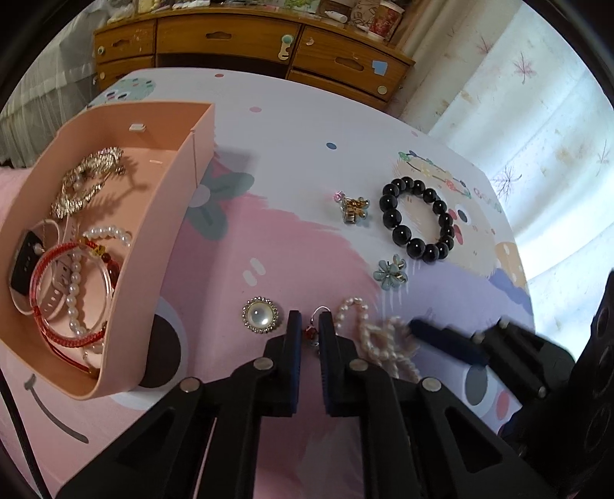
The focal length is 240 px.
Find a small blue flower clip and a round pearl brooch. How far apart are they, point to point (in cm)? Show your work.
Small blue flower clip: pixel (390, 273), depth ≈ 15.9 cm
Round pearl brooch: pixel (260, 316), depth ≈ 12.6 cm
Gap across the image ≈ 8.7 cm
Depth gap = 15.9 - 12.6 = 3.3 cm
Total distance = sqrt(gap across the image^2 + depth gap^2) = sqrt(8.7^2 + 3.3^2) = 9.3 cm
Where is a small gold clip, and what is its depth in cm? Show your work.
Position in the image: (353, 209)
Edge pixels: (346, 223), (352, 198)
Size in pixels = sqrt((352 - 346)^2 + (223 - 198)^2) = 26 px
Physical size ≈ 1.9 cm
Depth = focal length * physical size / size in pixels = 240 * 1.9 / 26 = 17.5 cm
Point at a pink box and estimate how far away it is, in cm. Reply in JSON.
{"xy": [161, 246], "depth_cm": 10.7}
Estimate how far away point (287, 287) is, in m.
0.138
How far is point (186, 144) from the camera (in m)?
0.104
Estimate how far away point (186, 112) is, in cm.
12.4
